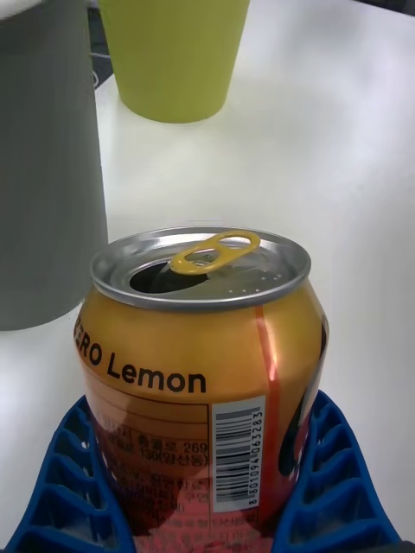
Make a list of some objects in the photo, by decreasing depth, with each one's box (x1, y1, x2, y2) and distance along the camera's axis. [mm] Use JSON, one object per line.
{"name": "yellow-green cup", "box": [99, 0, 250, 123], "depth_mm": 386}
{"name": "gray cup", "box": [0, 0, 107, 330], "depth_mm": 215}

